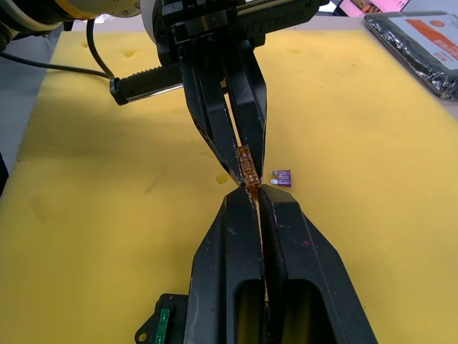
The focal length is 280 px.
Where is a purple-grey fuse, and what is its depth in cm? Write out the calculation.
Position in the image: (283, 178)
Edge pixels: (271, 178), (290, 178)
Size in the image = 290 - 271 = 19 px
Physical size ≈ 1.8 cm
Distance from the camera = focal length · physical size / size in the image = 280 · 1.8 / 19 = 26.5 cm
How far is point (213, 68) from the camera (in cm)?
13.6
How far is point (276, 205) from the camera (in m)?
0.078
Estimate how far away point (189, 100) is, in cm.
13.0
